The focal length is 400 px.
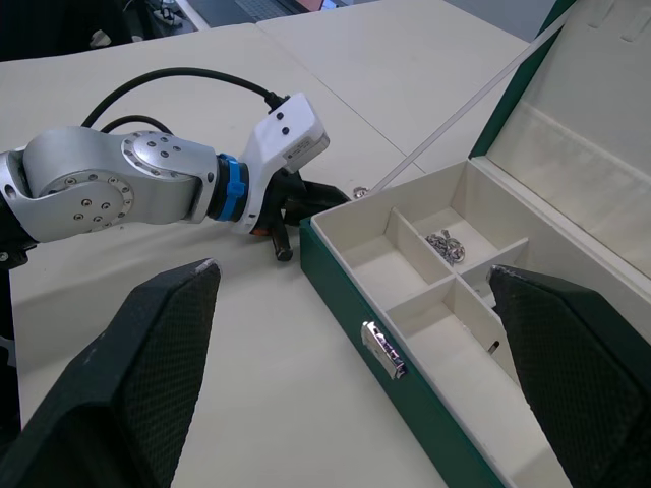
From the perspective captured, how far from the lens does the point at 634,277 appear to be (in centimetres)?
26.4

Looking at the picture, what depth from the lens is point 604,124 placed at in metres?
0.276

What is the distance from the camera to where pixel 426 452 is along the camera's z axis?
0.241 meters

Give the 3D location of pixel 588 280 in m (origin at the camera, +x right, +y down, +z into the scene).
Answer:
(0.194, 0.026, 0.288)

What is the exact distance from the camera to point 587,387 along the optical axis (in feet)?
0.218

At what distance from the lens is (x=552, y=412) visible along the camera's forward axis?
0.249ft

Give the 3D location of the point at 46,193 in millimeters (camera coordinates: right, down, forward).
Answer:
(-163, -30, 230)

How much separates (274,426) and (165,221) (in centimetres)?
16.1

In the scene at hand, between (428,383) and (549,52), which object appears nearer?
(428,383)

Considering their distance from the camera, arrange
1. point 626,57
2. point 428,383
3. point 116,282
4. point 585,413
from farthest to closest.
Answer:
point 116,282 > point 626,57 > point 428,383 > point 585,413

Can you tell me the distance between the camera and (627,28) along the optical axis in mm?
255

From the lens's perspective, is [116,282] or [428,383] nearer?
[428,383]

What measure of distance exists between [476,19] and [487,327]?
0.688m

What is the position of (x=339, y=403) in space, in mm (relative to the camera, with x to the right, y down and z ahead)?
(10, 105, 261)

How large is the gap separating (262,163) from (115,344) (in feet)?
0.756

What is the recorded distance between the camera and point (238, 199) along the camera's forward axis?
0.298m

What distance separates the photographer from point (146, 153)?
258 millimetres

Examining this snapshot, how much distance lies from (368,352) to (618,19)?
275mm

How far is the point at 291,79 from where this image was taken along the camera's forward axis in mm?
555

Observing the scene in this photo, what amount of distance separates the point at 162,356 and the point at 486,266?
11.33 inches

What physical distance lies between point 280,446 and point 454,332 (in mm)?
147

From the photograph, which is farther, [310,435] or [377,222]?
[377,222]

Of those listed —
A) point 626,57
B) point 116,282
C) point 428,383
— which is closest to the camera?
point 428,383
